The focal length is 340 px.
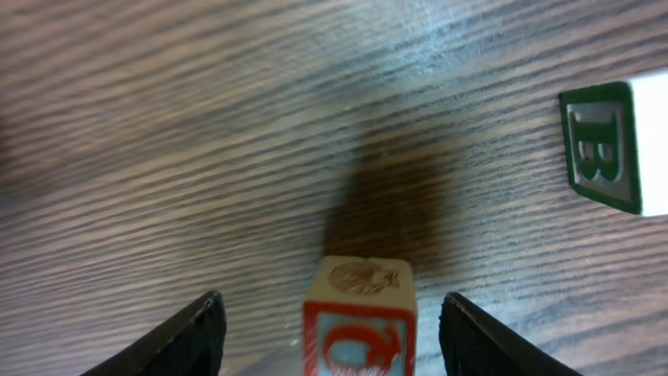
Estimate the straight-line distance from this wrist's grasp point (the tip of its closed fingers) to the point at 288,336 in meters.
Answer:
0.040

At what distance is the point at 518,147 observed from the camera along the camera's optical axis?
10.1cm

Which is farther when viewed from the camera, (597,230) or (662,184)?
(597,230)

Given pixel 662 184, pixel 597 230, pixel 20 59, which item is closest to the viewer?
pixel 662 184

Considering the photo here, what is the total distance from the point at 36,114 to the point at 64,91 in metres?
0.016

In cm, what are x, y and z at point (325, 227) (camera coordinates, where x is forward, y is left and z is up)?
(11.6, 0.2, -1.4)

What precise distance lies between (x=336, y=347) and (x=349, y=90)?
0.243 feet

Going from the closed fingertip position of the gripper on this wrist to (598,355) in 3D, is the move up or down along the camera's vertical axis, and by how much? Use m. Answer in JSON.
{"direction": "down", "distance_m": 0.020}

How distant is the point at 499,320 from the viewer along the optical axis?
0.111m

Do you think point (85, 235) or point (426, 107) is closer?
point (426, 107)

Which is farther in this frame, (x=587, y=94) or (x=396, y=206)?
(x=396, y=206)

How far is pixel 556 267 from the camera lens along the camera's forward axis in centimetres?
10.6

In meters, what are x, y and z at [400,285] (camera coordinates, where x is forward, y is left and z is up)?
(0.095, -0.019, -0.028)

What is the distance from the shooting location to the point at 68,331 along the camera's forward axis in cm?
14.2

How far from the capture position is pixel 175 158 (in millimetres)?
120

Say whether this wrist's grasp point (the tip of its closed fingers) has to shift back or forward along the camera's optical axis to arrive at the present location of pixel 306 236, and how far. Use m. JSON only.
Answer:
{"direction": "forward", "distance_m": 0.022}

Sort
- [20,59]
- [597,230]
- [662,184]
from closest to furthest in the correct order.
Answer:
[662,184] < [597,230] < [20,59]

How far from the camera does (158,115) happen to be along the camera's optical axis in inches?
4.64

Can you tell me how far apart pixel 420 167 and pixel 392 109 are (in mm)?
20

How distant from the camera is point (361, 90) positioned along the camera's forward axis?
0.346 ft

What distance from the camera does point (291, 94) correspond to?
0.358 feet

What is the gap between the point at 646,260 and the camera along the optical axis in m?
0.101

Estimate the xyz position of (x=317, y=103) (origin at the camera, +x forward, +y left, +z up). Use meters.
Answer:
(0.108, 0.004, 0.026)

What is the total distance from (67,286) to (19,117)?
6.9cm

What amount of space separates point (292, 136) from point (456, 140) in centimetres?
5.2

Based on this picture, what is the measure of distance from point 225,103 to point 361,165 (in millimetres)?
50

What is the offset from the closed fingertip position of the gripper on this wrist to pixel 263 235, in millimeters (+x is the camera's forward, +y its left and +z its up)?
(25, 24, 18)
